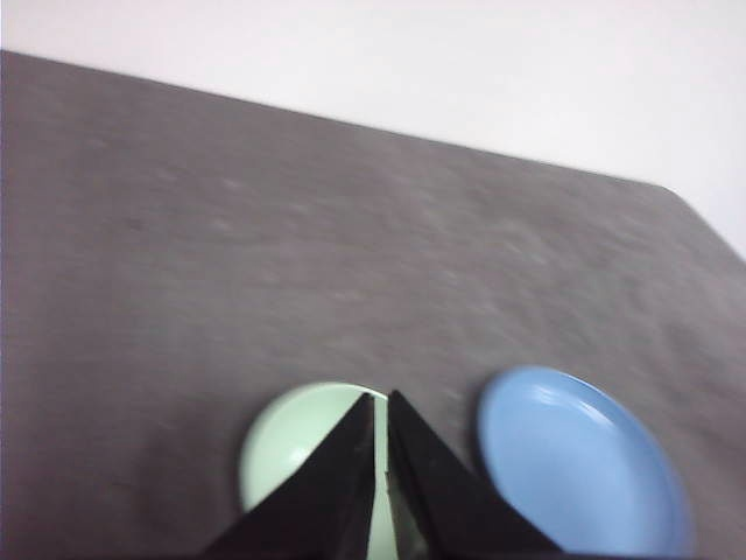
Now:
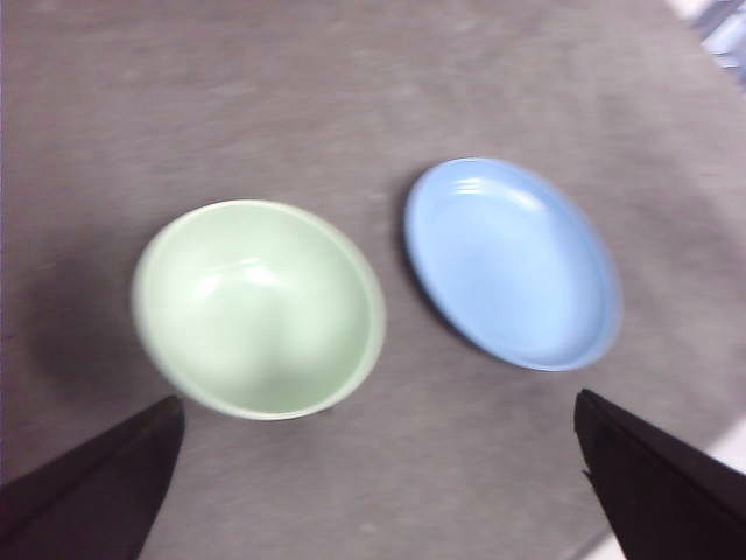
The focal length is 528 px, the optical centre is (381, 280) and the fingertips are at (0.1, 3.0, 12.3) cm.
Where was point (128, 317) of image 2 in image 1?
[228, 480]
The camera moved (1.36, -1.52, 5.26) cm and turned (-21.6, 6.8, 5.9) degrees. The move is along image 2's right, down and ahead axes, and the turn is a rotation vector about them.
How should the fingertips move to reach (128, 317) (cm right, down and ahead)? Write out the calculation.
Same point in image 1: (228, 480)
Lens distortion: small
Corrected for the turn = (228, 480) rotated by (21.6, -6.8, -5.9) degrees = (182, 293)
Shift in x = 182 − 128 = 54 px
Pixels from centre = 182 − 381 = -199 px
Depth = (focal length × move right − pixels from centre × move ahead) ÷ shift = (528 × 1.36 − (-199) × 5.26) ÷ 54 = (718.08 − (-1046.74)) ÷ 54 = 1764.82 ÷ 54 = 32.7 cm
Right of the camera = (x − centre x) × depth ÷ focal length = (128 − 381) × 32.7 ÷ 528 = -15.7 cm
Down from the camera = (y − centre y) × depth ÷ focal length = (317 − 280) × 32.7 ÷ 528 = 2.3 cm
Offset = (right, down, depth) − fingertips = (-15.7, 2.3, 32.7) − (0.1, 3.0, 12.3) = (-15.8, -0.7, 20.4) cm
Between the fingers? no
